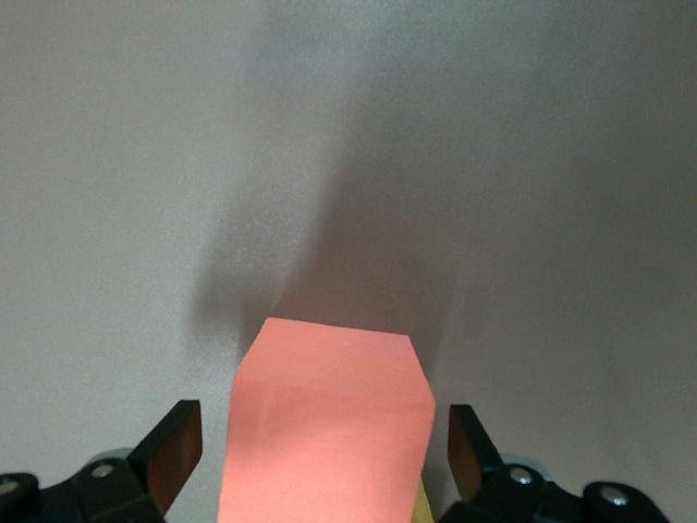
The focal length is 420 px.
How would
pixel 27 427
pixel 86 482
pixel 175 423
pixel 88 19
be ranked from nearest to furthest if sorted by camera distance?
pixel 86 482
pixel 175 423
pixel 88 19
pixel 27 427

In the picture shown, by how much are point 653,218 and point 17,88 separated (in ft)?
0.864

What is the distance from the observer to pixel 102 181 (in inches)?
6.68

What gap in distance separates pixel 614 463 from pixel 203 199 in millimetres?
226

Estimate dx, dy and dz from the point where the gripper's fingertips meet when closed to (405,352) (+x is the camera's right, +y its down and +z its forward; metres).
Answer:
(0.031, -0.028, 0.001)

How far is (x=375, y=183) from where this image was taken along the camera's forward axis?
173 millimetres

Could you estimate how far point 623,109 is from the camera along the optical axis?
17.0cm

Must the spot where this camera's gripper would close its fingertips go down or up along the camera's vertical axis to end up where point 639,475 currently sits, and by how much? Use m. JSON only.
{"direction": "down", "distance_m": 0.039}

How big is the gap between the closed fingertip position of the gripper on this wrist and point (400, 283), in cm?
6.5

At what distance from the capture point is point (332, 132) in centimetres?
16.9

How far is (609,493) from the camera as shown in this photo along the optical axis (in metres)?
0.096

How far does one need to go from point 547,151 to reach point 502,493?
0.132 metres

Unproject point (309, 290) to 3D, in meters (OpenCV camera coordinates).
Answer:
(-0.018, 0.010, 0.181)

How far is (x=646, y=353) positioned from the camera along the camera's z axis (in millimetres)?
191

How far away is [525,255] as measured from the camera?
0.181 m

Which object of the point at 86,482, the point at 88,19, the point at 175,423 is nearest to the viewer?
the point at 86,482

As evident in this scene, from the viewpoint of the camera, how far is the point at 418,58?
164 millimetres

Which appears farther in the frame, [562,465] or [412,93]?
[562,465]

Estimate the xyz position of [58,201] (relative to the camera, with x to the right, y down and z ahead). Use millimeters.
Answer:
(-120, -27, 171)

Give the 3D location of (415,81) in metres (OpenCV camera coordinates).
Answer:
(0.025, -0.073, 0.166)

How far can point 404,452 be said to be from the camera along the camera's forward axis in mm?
131

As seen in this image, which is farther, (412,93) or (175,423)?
(412,93)

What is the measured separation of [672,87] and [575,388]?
0.437 feet

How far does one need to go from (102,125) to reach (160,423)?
117 millimetres

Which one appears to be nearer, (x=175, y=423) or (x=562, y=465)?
(x=175, y=423)

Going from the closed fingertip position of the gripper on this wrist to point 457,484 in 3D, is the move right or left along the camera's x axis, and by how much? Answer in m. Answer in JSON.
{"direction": "right", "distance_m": 0.045}

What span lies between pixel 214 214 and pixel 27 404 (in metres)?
0.122
